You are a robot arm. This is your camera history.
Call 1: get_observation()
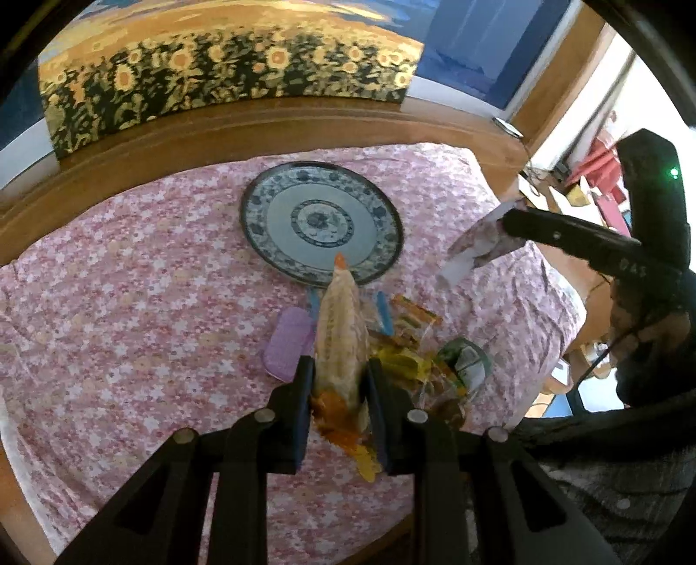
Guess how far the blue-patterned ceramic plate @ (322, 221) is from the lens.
27.9 centimetres.
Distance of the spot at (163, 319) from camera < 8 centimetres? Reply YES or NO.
NO.
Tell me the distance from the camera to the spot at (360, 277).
25.0 centimetres.
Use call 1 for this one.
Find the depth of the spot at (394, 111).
32.1 centimetres.
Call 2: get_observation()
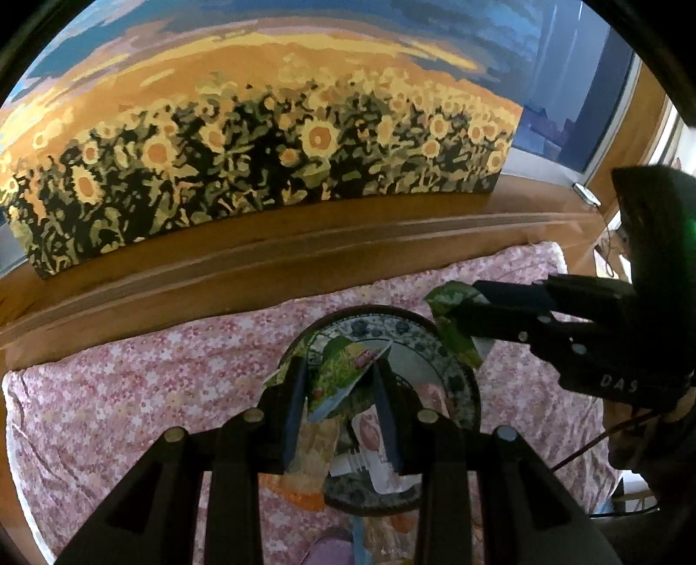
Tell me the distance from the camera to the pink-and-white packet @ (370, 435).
17.1 centimetres.
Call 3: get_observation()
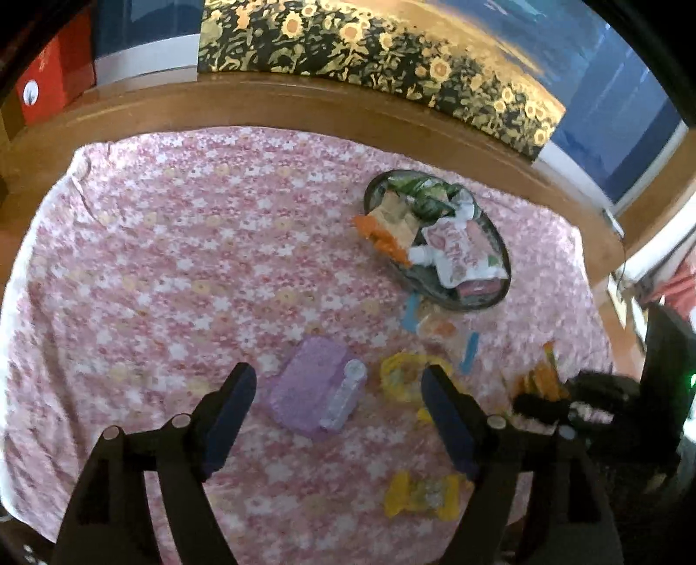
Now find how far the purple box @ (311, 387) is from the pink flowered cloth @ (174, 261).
13.6 centimetres.
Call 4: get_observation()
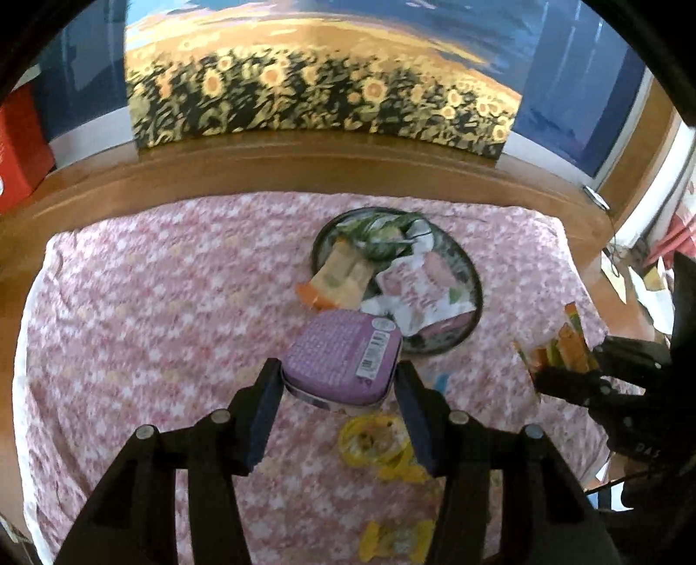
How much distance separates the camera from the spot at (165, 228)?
23.5 centimetres.
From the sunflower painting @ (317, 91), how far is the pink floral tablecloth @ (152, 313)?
27.6 centimetres.
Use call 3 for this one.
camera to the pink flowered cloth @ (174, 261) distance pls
17.4 centimetres.
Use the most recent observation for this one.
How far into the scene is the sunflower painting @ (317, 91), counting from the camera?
22.0 centimetres.
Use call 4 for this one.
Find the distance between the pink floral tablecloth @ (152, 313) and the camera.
19.8 centimetres.
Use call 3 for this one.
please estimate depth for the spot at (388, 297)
20.3 centimetres.
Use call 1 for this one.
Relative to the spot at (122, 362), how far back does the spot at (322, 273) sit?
8.5 centimetres.
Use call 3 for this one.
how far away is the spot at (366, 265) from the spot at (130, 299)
18.6 centimetres.
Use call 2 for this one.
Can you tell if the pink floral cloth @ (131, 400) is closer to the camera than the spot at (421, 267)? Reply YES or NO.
YES.
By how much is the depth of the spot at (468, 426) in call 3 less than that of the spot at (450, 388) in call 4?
13.1 centimetres.
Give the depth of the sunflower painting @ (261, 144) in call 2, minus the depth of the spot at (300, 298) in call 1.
-7.9 centimetres.
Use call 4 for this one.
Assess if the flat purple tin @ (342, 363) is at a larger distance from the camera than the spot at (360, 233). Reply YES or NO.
NO.
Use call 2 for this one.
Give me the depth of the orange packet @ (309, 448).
15.1 centimetres.
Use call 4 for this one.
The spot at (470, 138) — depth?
28.4 centimetres.
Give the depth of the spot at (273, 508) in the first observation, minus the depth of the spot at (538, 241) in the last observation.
-20.4 centimetres.
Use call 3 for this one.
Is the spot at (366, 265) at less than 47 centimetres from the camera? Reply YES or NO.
YES.
